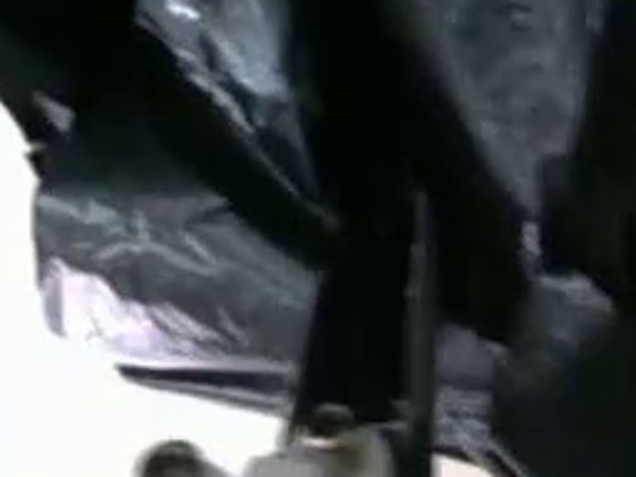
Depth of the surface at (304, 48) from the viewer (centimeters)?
Roughly 14.6 centimeters from the viewpoint.
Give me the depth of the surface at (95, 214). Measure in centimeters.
About 16.4 centimeters.
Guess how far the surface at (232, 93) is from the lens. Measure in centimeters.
That's 15.6 centimeters.
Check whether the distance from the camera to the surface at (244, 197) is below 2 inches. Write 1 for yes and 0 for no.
0
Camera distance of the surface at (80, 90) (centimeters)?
It's 17.4 centimeters away.
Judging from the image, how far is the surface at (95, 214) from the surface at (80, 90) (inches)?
approx 0.9 inches
